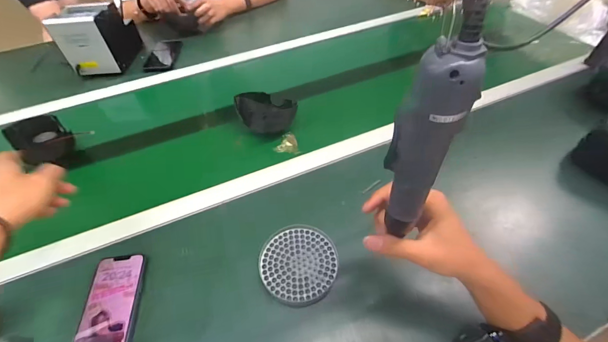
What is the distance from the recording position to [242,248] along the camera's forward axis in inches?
19.35

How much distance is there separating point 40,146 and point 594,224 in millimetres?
991

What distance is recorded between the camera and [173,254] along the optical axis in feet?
1.501

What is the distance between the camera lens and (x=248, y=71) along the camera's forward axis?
0.877 m

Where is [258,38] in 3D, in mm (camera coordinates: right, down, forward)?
(-173, -511, 1137)

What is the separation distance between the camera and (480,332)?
339 mm

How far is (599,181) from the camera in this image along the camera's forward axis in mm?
513

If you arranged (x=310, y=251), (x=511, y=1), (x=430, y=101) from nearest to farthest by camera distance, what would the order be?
(x=430, y=101), (x=310, y=251), (x=511, y=1)

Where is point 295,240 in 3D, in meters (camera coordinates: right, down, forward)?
(-0.012, 0.108, 0.457)

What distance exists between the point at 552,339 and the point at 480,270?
9.4cm

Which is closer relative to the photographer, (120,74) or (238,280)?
(238,280)

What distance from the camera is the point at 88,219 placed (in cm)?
53.0

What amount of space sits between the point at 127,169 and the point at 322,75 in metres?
0.536

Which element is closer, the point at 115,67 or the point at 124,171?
the point at 124,171

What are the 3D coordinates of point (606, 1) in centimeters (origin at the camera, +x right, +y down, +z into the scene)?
(87.0, -48.7, 85.1)

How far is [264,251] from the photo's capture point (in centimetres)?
44.8

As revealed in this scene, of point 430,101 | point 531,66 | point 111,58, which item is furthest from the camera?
point 531,66

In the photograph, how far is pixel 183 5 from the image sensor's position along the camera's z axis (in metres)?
0.925

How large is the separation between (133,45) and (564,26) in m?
1.356

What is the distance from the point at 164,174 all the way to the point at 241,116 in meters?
0.196

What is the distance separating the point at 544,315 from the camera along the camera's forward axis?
31.1cm

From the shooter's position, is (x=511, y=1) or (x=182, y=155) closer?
(x=182, y=155)

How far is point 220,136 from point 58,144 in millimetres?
299
